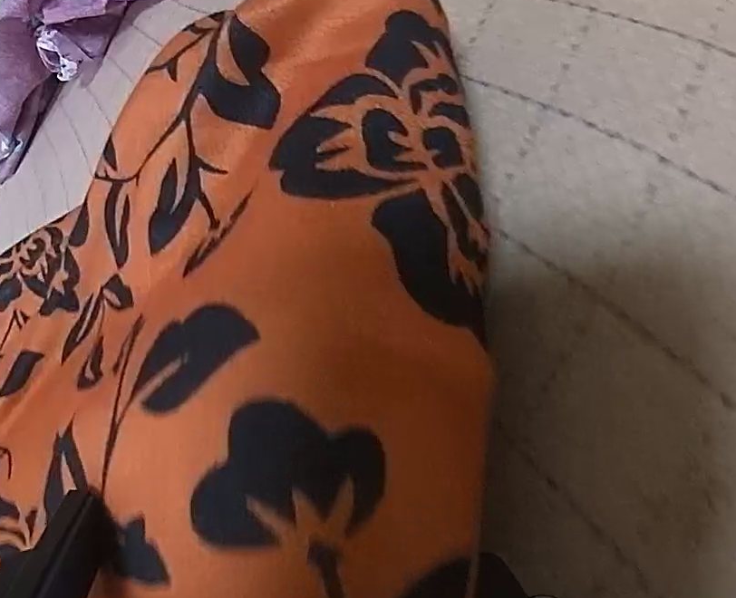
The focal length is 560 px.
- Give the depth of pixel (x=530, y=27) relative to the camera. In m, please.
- That's 0.146m.
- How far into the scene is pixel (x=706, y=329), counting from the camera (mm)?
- About 97mm from the camera.
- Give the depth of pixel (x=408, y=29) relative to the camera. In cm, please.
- Close to 13.6cm.
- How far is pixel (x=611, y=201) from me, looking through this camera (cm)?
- Pixel (x=611, y=201) sits about 11.8cm away.
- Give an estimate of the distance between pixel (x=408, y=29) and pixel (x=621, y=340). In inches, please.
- 3.7in or so.
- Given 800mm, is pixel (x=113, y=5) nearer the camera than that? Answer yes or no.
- Yes
